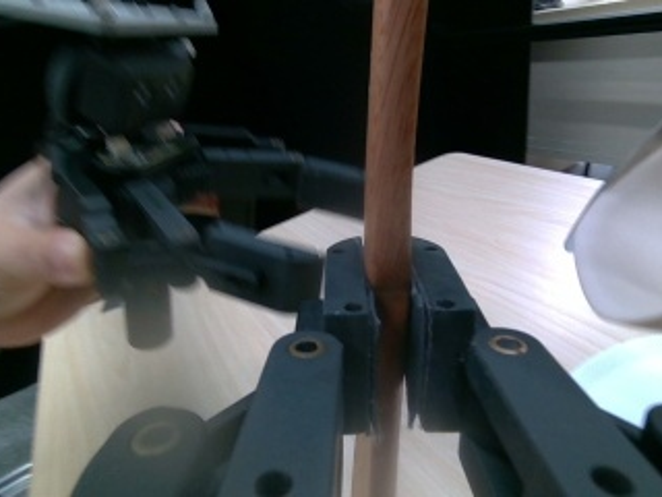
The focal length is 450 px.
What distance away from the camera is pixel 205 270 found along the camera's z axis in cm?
15.2

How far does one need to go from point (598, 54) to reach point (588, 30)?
16.70 inches

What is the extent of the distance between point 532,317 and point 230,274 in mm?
265

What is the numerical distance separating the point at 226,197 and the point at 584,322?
26.5cm

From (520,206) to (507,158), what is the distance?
978mm

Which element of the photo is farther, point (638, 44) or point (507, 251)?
point (638, 44)

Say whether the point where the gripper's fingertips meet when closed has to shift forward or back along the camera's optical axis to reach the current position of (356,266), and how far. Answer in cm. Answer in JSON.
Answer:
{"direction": "back", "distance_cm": 2.0}

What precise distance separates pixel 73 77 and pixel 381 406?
0.172m

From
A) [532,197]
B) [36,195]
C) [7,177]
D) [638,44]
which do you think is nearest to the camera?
[36,195]

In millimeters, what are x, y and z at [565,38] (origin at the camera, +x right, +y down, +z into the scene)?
(580, -519, 1087)

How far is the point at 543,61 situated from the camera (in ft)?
5.045

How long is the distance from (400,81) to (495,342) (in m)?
0.045

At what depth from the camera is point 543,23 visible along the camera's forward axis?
1.125 metres

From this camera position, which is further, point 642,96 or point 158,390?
point 642,96

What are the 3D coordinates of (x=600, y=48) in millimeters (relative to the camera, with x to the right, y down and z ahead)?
(839, -620, 1364)

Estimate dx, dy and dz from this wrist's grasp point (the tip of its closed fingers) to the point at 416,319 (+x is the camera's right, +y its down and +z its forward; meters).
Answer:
(0.004, 0.007, -0.032)

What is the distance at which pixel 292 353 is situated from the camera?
0.067 metres

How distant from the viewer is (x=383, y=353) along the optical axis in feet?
0.288

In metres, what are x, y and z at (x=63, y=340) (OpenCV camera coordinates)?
(-0.280, 0.096, 0.475)

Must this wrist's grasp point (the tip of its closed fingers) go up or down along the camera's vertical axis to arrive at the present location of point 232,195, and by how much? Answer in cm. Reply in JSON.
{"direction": "up", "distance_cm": 3.2}

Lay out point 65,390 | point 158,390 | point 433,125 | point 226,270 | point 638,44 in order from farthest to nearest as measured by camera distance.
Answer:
point 433,125
point 638,44
point 65,390
point 158,390
point 226,270

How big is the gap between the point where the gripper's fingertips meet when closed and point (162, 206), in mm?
93

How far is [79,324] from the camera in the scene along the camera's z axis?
49.5cm

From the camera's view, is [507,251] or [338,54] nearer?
[507,251]

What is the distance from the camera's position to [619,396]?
24.8cm

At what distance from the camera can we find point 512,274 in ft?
1.270

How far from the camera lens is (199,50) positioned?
1212mm
